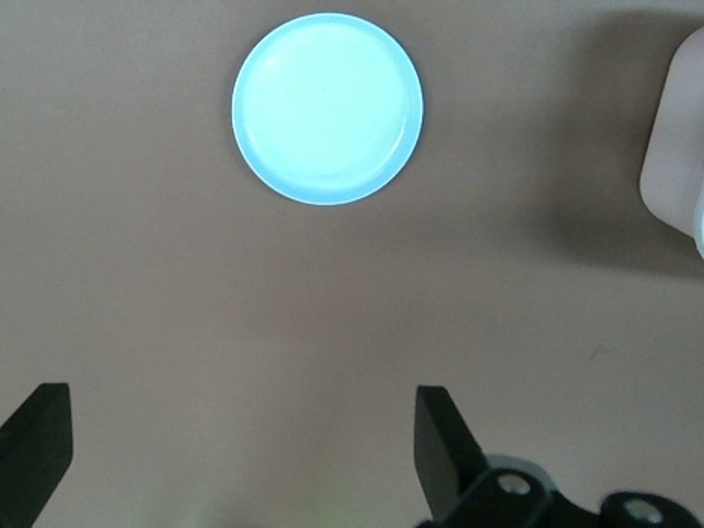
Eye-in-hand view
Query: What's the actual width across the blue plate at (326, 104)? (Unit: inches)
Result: about 7 in
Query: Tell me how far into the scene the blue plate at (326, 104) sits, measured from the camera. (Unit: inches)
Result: about 23 in
